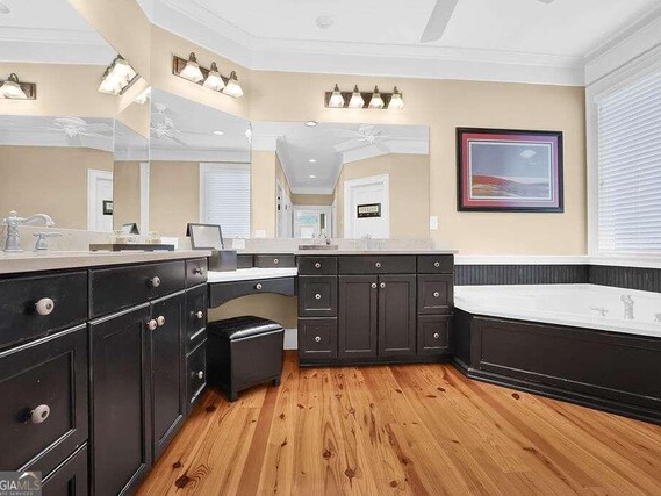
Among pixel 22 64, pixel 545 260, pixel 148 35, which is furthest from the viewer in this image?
pixel 545 260

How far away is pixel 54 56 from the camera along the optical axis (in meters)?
1.42

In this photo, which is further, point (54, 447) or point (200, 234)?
point (200, 234)

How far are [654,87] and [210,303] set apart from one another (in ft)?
12.1

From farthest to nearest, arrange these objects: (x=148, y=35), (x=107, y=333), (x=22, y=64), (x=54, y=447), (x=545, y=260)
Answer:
1. (x=545, y=260)
2. (x=148, y=35)
3. (x=22, y=64)
4. (x=107, y=333)
5. (x=54, y=447)

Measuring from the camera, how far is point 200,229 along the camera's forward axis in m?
2.55

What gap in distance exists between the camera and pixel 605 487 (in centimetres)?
123

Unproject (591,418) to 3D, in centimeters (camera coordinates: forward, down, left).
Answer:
(170, 96, -148)

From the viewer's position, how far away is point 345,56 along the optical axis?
284 centimetres

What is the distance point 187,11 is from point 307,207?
5.78 feet

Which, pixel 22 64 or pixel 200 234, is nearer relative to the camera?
pixel 22 64

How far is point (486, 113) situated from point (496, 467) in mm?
2878

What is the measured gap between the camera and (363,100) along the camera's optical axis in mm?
2840

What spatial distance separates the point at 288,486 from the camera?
127 cm

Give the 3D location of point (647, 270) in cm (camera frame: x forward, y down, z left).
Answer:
(240, 18, -254)

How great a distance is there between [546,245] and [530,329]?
4.43 feet

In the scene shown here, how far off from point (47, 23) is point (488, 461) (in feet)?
9.15

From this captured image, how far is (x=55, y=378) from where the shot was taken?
2.64 ft

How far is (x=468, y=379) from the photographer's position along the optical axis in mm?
2228

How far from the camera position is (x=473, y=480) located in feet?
4.23

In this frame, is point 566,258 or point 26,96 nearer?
point 26,96

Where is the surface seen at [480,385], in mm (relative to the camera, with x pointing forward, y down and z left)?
(2139, 961, -1054)

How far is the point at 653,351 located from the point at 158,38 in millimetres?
3780
